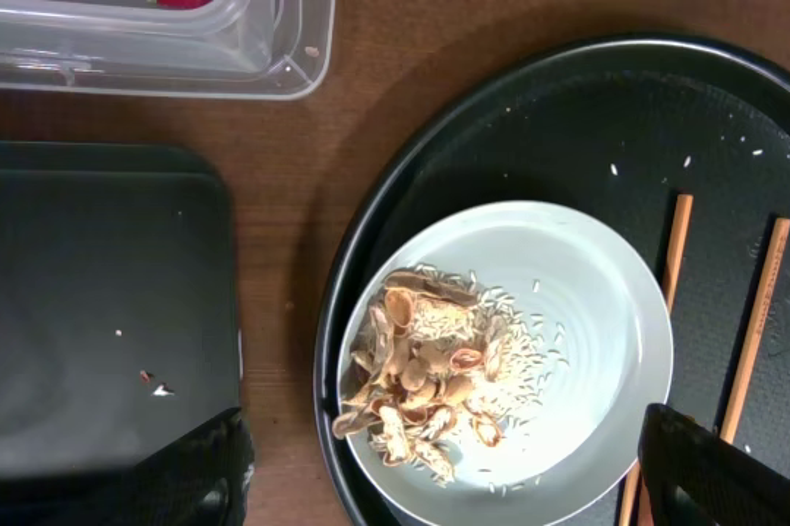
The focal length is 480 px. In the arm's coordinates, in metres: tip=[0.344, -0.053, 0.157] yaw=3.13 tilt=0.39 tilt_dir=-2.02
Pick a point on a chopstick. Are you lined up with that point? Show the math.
Chopstick: pixel (685, 199)
Spot straight below the gripper: (398, 298)
Error right in the picture ≈ 0.168 m
Error up in the picture ≈ 0.054 m
Picture right, in the arm's axes = (cos(yaw), sin(yaw)) = (cos(3.13), sin(3.13)) = (-1.000, 0.012)
Picture up, in the arm's axes = (-sin(yaw), cos(yaw)) = (-0.012, -1.000)
Move = error right × picture right + error up × picture up = 0.168 × (-1.000, 0.012) + 0.054 × (-0.012, -1.000) = (-0.169, -0.052) m
New position = tip + move = (0.344, -0.053) + (-0.169, -0.052) = (0.175, -0.105) m
Distance to move = √((-0.169)² + (-0.052)²) = 0.177 m
Lined up (within 0.02 m)? 0.177 ≥ 0.02, so no
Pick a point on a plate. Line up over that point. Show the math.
Plate: pixel (528, 246)
Spot straight below the gripper: (398, 298)
Error right in the picture ≈ 0.072 m
Error up in the picture ≈ 0.027 m
Picture right, in the arm's axes = (cos(yaw), sin(yaw)) = (cos(3.13), sin(3.13)) = (-1.000, 0.012)
Picture up, in the arm's axes = (-sin(yaw), cos(yaw)) = (-0.012, -1.000)
Move = error right × picture right + error up × picture up = 0.072 × (-1.000, 0.012) + 0.027 × (-0.012, -1.000) = (-0.072, -0.026) m
New position = tip + move = (0.344, -0.053) + (-0.072, -0.026) = (0.272, -0.079) m
Distance to move = √((-0.072)² + (-0.026)²) = 0.077 m
Already lined up (within 0.02 m)? 0.077 ≥ 0.02, so no
